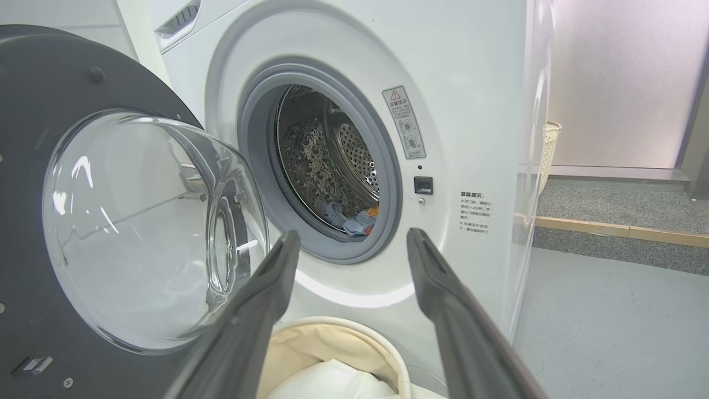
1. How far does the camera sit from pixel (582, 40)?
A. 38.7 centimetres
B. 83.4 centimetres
B. 83.4 centimetres
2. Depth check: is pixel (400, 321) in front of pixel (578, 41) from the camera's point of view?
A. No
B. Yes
B. Yes
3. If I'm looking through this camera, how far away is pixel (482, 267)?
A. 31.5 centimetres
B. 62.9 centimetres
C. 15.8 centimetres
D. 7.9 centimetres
A. 31.5 centimetres
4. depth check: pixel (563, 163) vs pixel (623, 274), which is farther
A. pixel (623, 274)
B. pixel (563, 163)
B. pixel (563, 163)
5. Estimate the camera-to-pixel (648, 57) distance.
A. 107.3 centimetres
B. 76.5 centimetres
B. 76.5 centimetres
